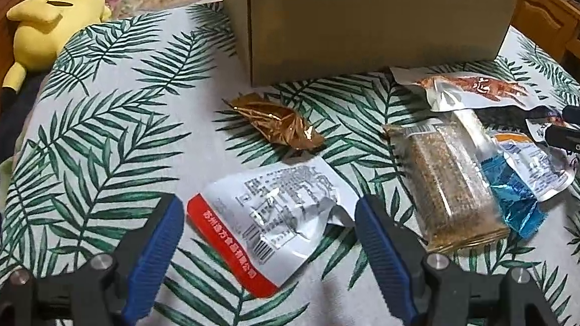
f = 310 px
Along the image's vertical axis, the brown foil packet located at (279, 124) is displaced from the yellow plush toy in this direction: down.
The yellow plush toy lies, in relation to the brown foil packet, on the left side of it in the image.
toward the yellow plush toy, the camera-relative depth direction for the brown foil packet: farther
